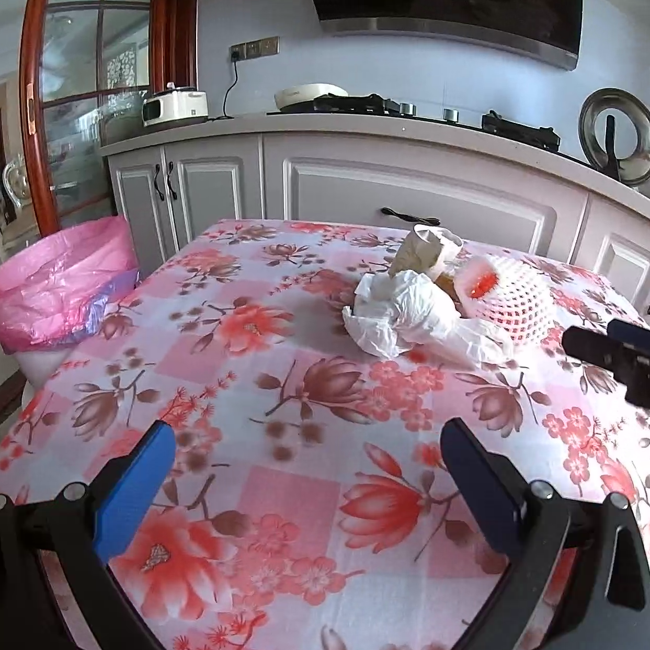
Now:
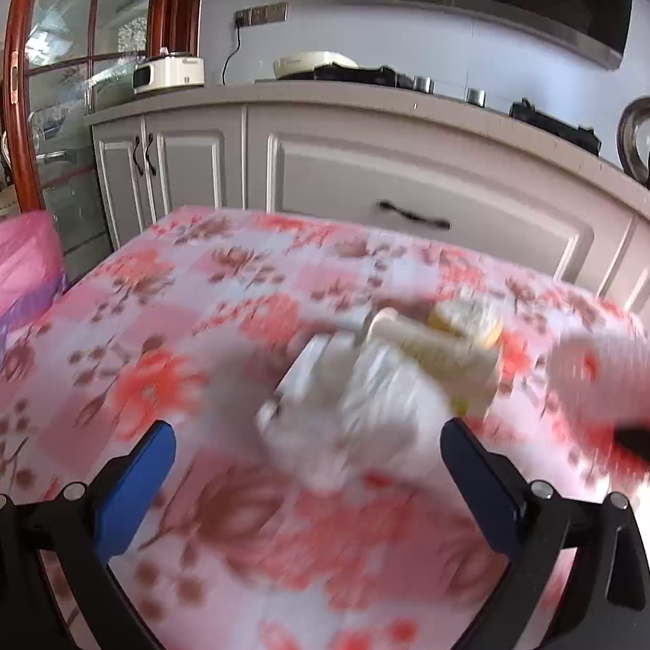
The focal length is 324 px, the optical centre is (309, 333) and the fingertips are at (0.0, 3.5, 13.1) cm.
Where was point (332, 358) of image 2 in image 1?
[379, 279]
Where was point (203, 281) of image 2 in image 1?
[264, 265]
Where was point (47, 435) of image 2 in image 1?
[165, 364]
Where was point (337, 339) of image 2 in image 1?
[379, 273]
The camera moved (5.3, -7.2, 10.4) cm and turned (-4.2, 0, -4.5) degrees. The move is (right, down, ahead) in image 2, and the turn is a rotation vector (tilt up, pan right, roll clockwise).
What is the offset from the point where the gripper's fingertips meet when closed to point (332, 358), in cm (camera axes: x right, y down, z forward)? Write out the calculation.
Match in image 1: (379, 279)
Lens distortion: small
Corrected for the turn = (379, 279) rotated by (4.2, 0, 4.5) degrees = (385, 260)
Parallax in y = 260 - 358 = -98 px
Pixels from centre = 260 - 333 = -73 px
Depth = (focal length * move down - pixels from centre * move ahead) / parallax = (324 * (-7.2) - (-73) * 10.4) / (-98) = (-2332.8 - (-759.2)) / (-98) = -1573.6 / (-98) = 16.1 cm
Right of the camera = (x - centre x) * depth / focal length = (332 - 309) * 16.1 / 324 = 1.1 cm
Down from the camera = (y - centre y) * depth / focal length = (358 - 333) * 16.1 / 324 = 1.2 cm
Offset = (right, down, depth) - fingertips = (1.1, 1.2, 16.1) - (0.0, 3.5, 13.1) = (1.1, -2.3, 3.0) cm
If I closed now, would that point be between the fingertips? no
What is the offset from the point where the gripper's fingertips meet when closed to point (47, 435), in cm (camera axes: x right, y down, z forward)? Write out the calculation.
Match in image 1: (165, 364)
Lens distortion: too large to triangulate
Estimated depth ≈ 15.9 cm
Right of the camera ≈ -17.9 cm
Down from the camera ≈ 7.0 cm
Offset = (right, down, depth) - fingertips = (-17.9, 7.0, 15.9) - (0.0, 3.5, 13.1) = (-17.9, 3.5, 2.8) cm
If I closed now, would that point be between the fingertips? no
